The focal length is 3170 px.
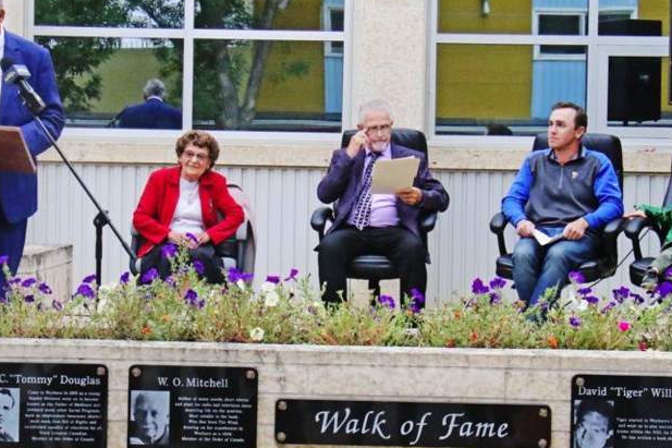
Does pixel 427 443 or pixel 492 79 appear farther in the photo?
pixel 492 79

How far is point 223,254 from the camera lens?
56.3 feet

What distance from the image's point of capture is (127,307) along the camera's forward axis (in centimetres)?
1165

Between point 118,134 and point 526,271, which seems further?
point 118,134

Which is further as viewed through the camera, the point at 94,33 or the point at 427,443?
the point at 94,33

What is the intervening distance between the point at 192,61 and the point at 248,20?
1.59 feet

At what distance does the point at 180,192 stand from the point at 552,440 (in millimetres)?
6653

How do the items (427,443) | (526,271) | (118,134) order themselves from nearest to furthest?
(427,443)
(526,271)
(118,134)

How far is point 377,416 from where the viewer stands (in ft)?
36.1

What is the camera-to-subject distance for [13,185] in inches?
595

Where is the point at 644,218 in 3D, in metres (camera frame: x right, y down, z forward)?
(1.73, -0.03, 17.80)

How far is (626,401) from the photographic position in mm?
10980

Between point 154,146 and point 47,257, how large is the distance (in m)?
2.27

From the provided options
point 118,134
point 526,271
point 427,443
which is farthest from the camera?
point 118,134

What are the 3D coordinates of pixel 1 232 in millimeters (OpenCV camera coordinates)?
(-1610, 42, 15274)

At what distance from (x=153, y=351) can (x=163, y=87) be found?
1093 centimetres

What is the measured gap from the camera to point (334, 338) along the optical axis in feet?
37.7

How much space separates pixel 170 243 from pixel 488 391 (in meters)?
6.13

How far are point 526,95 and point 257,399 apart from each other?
439 inches

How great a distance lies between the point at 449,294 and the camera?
70.1 ft

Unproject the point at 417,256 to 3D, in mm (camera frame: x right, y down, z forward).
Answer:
(453, 181, 17593)

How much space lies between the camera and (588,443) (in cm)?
1094

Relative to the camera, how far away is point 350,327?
11.5 m
